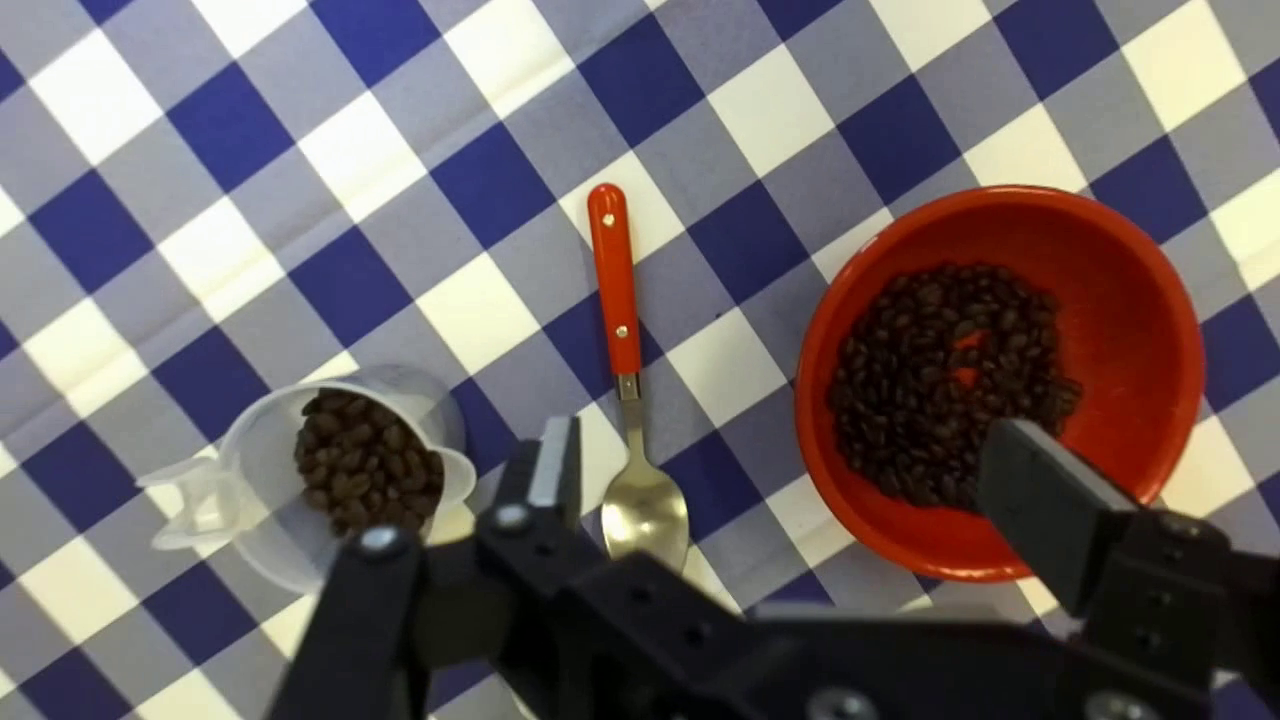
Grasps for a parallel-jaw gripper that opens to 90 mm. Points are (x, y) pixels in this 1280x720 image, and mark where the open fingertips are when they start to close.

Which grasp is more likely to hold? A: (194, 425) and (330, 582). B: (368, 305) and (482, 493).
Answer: A

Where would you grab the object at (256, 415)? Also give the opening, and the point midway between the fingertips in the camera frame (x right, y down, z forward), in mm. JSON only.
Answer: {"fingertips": [[295, 360], [409, 520]], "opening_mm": 89, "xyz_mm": [-131, 38, 337]}

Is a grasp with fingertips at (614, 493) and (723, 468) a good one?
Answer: No

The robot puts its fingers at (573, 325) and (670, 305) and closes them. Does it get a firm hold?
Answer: Yes

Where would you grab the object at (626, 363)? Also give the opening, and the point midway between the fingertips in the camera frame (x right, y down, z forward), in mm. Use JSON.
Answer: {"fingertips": [[581, 327], [662, 319]], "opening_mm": 38, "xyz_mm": [-8, -17, 345]}

